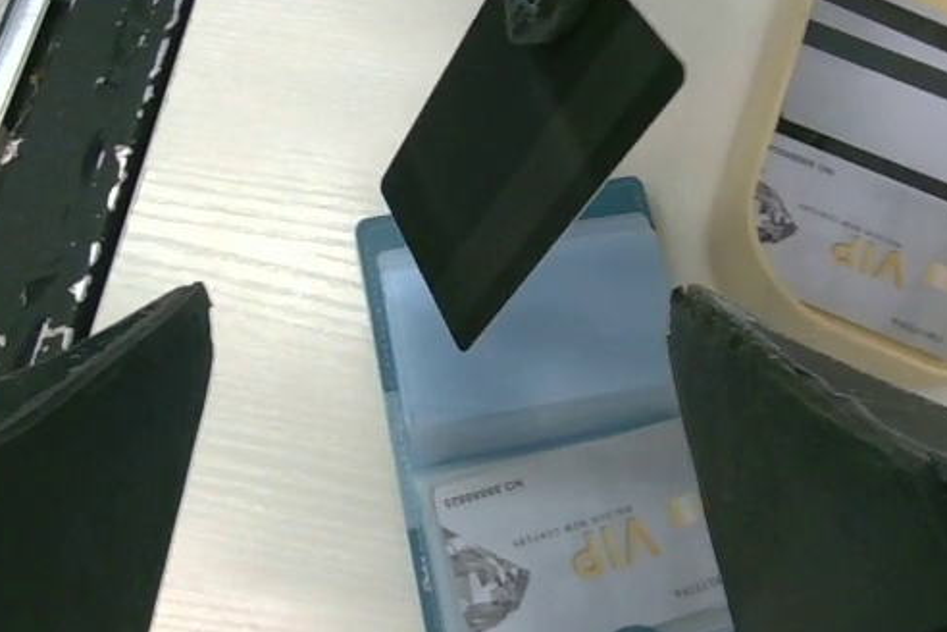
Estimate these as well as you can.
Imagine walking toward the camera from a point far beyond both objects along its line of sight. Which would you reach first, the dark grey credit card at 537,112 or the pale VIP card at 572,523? The pale VIP card
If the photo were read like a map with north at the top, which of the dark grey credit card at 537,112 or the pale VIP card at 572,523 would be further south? The pale VIP card
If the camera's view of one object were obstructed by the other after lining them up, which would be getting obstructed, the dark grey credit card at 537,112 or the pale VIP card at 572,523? The pale VIP card
